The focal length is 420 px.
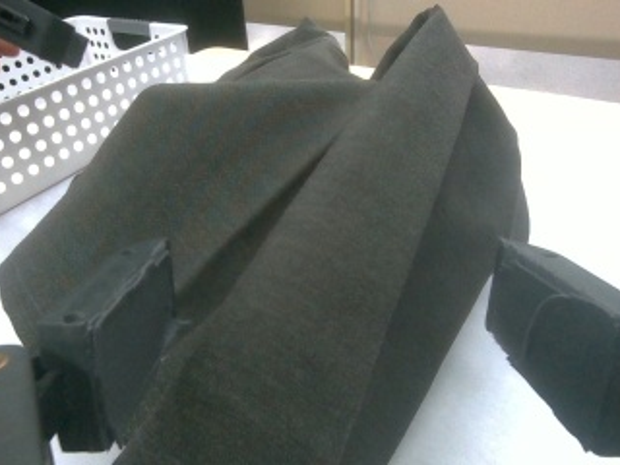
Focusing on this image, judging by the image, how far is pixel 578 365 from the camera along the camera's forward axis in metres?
0.07

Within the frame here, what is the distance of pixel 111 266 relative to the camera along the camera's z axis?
8.4 cm

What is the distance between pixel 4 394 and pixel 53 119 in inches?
14.34

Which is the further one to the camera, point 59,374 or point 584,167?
point 584,167

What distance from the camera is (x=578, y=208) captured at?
0.31 meters

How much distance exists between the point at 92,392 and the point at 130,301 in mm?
17

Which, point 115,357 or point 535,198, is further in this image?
point 535,198

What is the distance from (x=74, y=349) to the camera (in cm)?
6.4

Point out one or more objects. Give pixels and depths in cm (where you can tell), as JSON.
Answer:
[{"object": "basket", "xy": [6, 124], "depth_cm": 31.9}, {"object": "cloth", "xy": [299, 233]}]

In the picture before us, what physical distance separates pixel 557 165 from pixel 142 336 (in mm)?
367

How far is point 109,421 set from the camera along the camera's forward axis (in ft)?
0.22

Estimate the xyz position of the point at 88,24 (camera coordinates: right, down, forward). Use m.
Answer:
(-0.281, -0.264, 0.516)

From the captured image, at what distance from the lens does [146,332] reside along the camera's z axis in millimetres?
82

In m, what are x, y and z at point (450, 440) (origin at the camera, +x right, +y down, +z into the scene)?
(0.063, 0.094, 0.192)

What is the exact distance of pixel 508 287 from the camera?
3.51 inches

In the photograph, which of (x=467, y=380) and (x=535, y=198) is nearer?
(x=467, y=380)

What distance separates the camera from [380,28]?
1.34 m
